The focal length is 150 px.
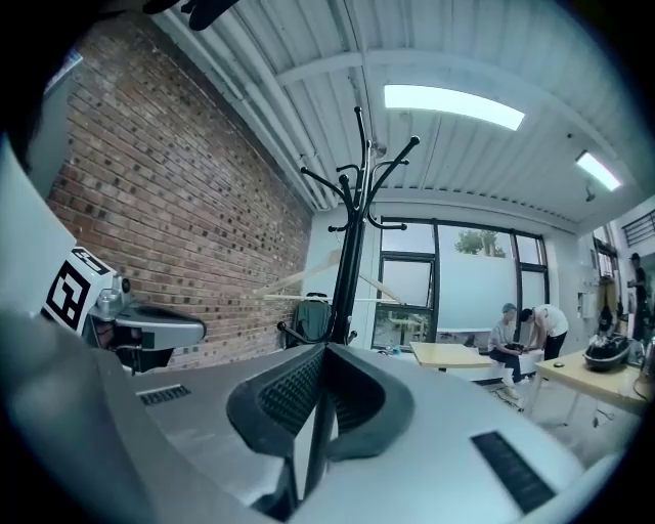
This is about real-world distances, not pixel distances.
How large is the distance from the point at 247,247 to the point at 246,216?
0.914 ft

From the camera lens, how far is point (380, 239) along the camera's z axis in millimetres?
2282

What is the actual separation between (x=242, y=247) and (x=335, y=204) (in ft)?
4.993

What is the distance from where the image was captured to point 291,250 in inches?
80.28

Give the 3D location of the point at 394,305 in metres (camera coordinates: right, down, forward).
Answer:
(1.050, 0.669, 2.304)

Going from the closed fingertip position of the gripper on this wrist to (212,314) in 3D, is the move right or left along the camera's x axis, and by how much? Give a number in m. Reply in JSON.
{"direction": "left", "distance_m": 0.884}

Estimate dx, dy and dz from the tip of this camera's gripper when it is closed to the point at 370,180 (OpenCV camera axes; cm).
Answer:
(13.7, -30.7, 32.5)

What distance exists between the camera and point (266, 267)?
1.600 m

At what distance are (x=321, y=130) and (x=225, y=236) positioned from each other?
153.4cm

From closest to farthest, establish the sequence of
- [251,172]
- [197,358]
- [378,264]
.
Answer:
[197,358], [251,172], [378,264]

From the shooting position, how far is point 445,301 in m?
2.032

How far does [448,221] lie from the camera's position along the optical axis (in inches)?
87.42

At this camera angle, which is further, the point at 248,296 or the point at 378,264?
the point at 378,264

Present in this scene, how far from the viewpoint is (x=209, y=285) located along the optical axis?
3.189 ft

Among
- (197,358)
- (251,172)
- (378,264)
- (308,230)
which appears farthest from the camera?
(308,230)

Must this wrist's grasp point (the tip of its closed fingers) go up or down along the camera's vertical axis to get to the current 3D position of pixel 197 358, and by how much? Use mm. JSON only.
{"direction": "down", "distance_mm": 652}

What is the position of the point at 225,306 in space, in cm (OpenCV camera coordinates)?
(-84.7, 35.5, 111.6)

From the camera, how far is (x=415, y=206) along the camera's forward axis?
2282 millimetres

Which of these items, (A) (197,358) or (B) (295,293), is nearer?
(A) (197,358)

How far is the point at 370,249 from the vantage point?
2271 mm

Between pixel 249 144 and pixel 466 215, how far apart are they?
3212 millimetres

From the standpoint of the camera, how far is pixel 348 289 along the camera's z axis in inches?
13.39

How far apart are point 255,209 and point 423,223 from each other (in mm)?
2532

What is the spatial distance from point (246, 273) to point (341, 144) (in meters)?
1.820

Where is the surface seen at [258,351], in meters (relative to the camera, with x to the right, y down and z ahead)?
(-0.779, 0.982, 1.501)

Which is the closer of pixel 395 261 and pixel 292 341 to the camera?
pixel 292 341

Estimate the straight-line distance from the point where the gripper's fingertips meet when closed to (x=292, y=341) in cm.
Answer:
216.4
